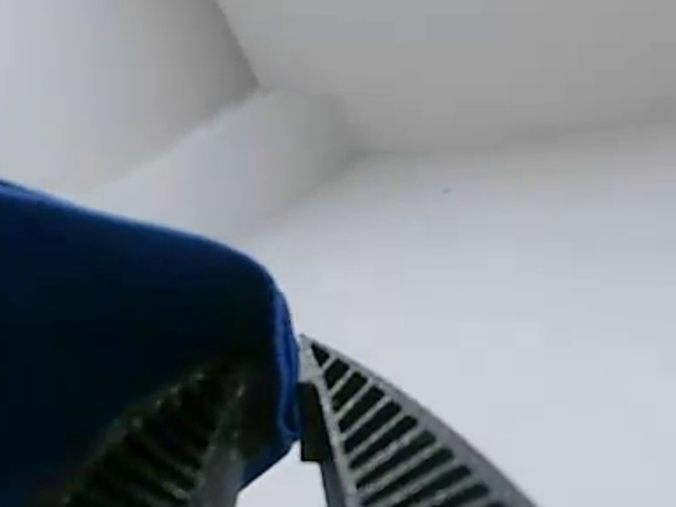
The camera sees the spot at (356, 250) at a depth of 79.9 cm.
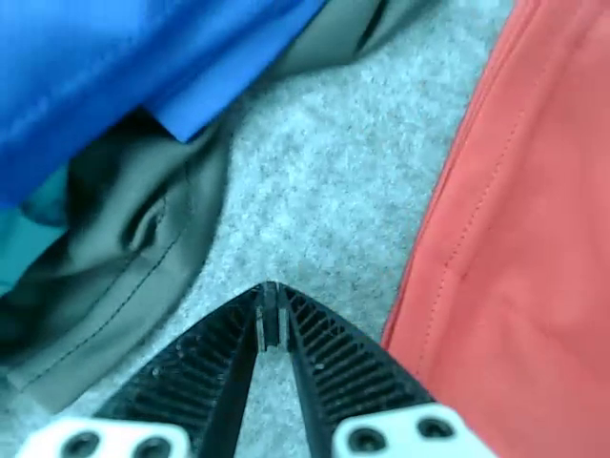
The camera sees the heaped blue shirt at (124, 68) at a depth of 9.6 cm.
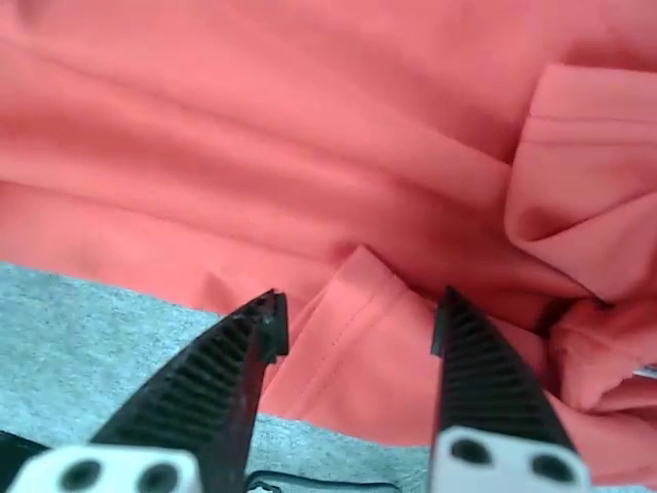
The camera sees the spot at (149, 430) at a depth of 8.2 cm.
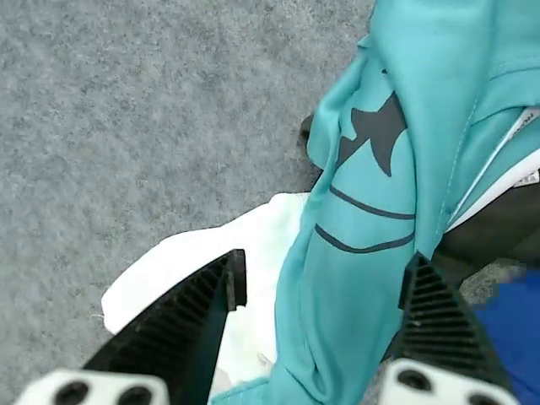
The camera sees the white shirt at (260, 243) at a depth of 20.4 cm.
